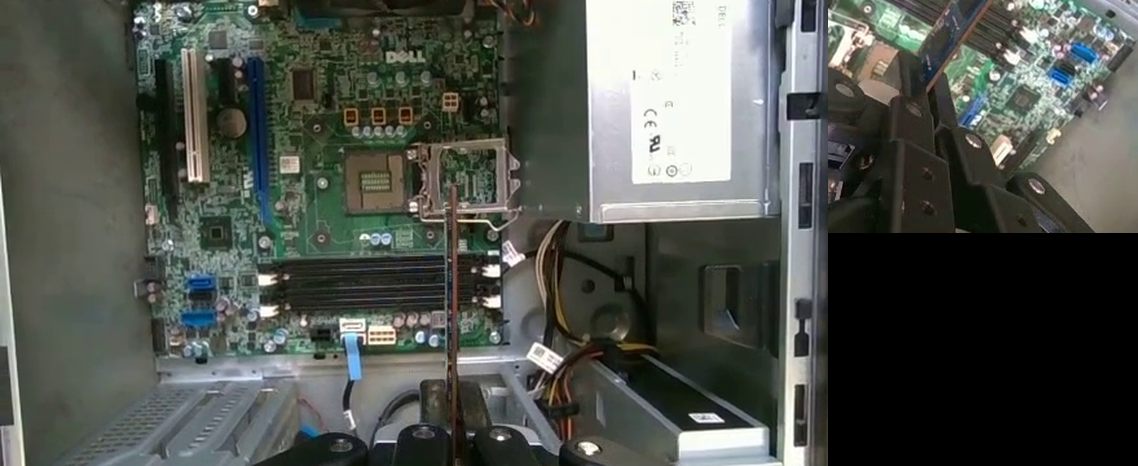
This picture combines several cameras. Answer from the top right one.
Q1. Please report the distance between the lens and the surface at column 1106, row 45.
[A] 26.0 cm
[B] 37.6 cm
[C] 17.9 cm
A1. B

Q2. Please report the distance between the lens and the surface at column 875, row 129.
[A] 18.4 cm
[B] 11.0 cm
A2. B

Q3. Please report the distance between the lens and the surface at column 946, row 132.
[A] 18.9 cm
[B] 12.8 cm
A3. B

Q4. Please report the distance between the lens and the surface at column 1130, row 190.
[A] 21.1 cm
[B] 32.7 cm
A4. B

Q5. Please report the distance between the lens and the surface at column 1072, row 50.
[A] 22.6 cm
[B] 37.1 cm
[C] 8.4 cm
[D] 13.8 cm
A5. B

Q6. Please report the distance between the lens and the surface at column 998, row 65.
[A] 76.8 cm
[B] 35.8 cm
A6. B

